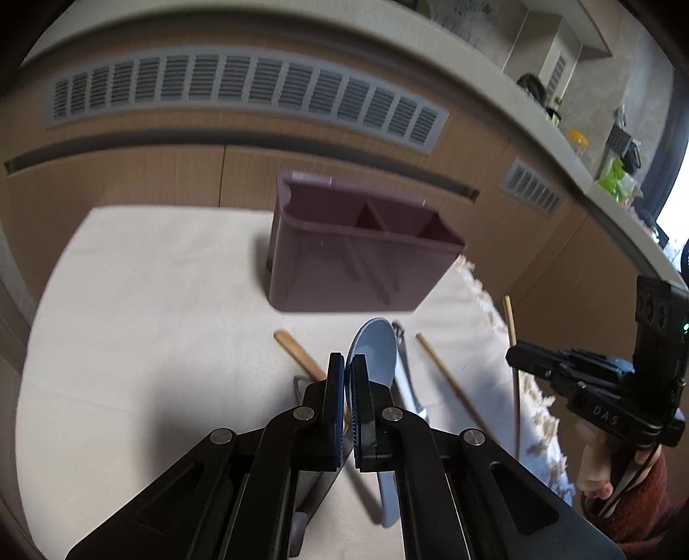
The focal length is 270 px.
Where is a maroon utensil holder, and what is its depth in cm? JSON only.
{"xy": [348, 246], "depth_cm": 20.4}
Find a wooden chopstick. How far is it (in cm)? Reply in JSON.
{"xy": [424, 343], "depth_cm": 28.3}
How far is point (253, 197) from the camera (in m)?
0.34
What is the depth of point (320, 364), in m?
0.23
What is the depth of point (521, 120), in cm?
29.9
